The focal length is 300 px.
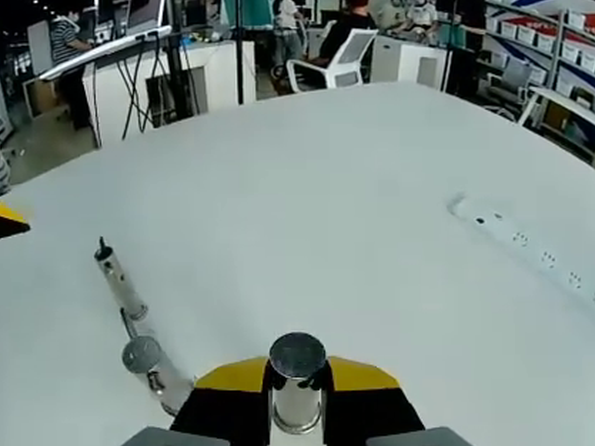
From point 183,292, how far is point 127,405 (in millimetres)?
98

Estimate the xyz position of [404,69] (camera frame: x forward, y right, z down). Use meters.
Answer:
(2.780, 1.160, -1.640)

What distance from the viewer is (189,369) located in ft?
0.55

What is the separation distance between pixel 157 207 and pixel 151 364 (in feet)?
0.74

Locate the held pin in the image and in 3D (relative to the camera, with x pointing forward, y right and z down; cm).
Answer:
(298,381), at (9.4, 0.1, 5.5)

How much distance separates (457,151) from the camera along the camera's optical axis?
44.0 cm

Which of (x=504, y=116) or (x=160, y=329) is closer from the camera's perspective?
(x=160, y=329)

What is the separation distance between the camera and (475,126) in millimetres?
571

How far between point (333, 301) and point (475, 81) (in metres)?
5.10

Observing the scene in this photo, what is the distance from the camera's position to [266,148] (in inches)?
16.11

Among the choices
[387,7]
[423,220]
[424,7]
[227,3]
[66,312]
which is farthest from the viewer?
[387,7]

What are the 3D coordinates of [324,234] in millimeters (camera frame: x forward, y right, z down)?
(273, 25, 10)

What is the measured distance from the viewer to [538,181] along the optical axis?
0.39 meters

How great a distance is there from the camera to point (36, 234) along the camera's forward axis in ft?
0.84

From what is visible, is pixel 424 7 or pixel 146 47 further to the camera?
pixel 424 7

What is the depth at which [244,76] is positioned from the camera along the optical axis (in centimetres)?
184.0

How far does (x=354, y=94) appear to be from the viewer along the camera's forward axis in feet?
2.19

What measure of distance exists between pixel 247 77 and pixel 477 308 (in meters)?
2.02
